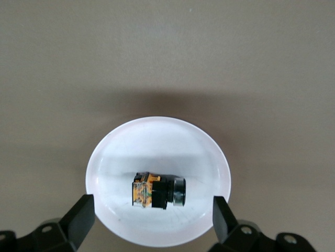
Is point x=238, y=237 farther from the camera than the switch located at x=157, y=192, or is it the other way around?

I think the switch located at x=157, y=192.

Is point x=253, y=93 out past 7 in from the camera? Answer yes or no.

Yes.

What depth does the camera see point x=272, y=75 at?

Roughly 24.0 cm from the viewpoint.

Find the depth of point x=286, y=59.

23.6 cm from the camera.

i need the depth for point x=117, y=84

Roughly 24.5 cm from the viewpoint.

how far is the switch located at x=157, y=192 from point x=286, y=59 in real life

~21.9 cm

